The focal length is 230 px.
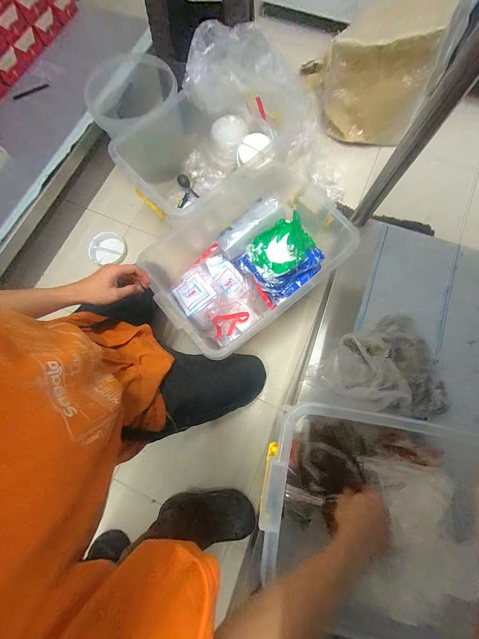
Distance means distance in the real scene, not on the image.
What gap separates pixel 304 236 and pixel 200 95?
1.956 ft

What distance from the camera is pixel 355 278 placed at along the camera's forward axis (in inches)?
29.15

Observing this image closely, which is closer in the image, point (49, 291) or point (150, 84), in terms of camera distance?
point (49, 291)

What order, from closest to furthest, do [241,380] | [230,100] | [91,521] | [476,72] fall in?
1. [91,521]
2. [476,72]
3. [241,380]
4. [230,100]

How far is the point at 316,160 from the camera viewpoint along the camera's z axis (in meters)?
1.013

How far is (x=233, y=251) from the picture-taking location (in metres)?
0.736

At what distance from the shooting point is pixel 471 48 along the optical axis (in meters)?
0.355

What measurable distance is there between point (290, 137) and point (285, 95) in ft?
0.535

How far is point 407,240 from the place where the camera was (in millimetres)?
680

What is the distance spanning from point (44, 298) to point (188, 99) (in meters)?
0.857

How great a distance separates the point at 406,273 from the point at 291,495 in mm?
655

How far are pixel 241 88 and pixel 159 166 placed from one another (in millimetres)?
390

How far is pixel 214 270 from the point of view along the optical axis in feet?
2.556

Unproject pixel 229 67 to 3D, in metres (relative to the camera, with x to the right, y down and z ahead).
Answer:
(-0.031, -0.799, 0.742)

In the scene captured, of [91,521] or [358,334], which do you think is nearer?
[91,521]

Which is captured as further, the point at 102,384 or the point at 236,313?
the point at 236,313

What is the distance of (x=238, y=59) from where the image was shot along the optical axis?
727 mm

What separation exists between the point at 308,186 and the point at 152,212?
0.570m

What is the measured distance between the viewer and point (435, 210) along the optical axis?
38.99 inches

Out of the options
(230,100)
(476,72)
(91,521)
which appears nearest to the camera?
(91,521)

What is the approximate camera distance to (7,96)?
849 millimetres

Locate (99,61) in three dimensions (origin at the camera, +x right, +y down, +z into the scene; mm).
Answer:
(-558, -1027, 930)

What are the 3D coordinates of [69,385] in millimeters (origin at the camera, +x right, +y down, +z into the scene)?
(-217, 84, 297)
